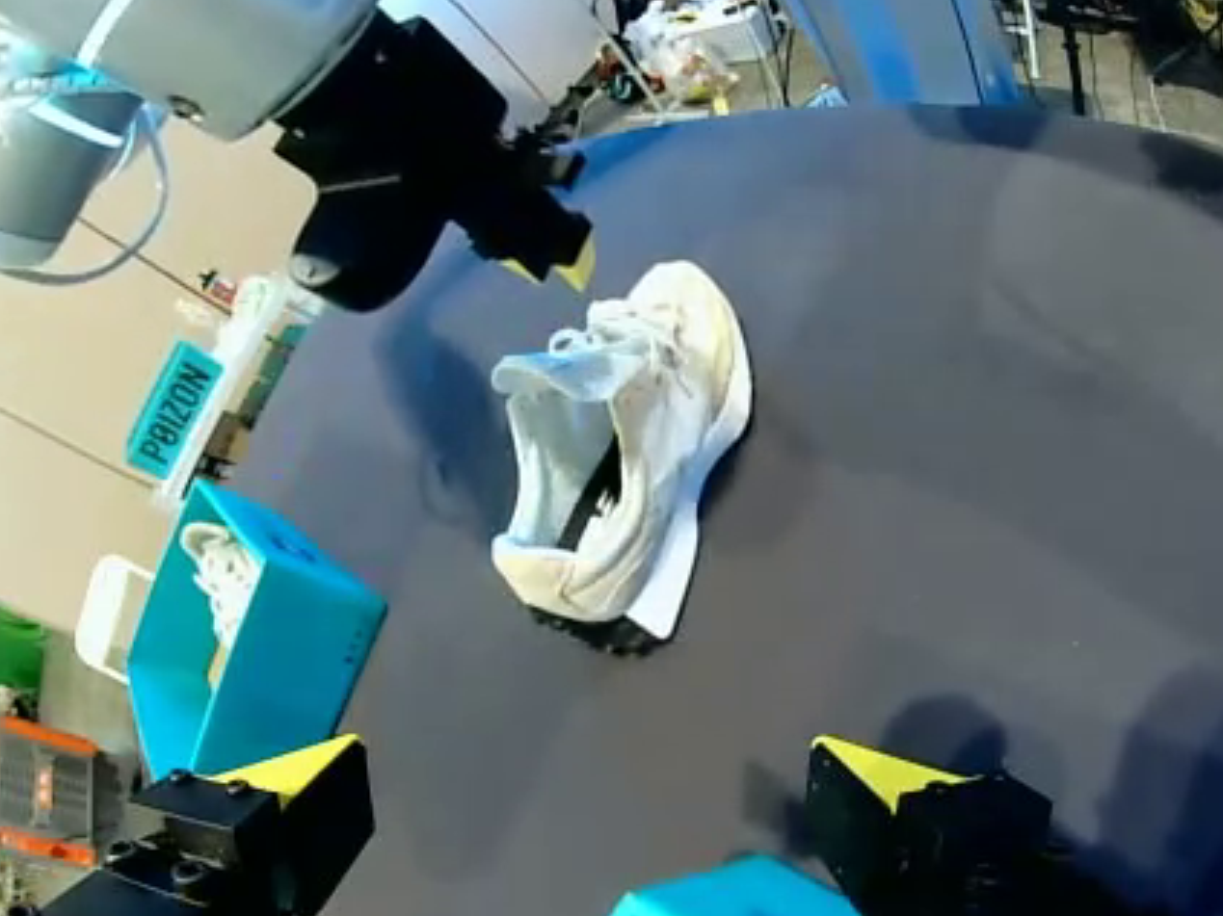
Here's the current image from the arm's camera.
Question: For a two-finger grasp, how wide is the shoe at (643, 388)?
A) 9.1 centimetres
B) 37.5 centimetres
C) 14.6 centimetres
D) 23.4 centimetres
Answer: C

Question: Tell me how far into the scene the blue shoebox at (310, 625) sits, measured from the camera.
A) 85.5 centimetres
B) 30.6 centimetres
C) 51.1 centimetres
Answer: C

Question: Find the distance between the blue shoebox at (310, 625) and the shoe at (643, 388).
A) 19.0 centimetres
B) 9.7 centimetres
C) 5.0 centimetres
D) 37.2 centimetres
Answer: D

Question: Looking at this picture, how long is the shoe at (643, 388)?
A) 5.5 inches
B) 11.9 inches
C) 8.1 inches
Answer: C

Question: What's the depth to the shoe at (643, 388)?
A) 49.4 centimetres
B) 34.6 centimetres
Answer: B

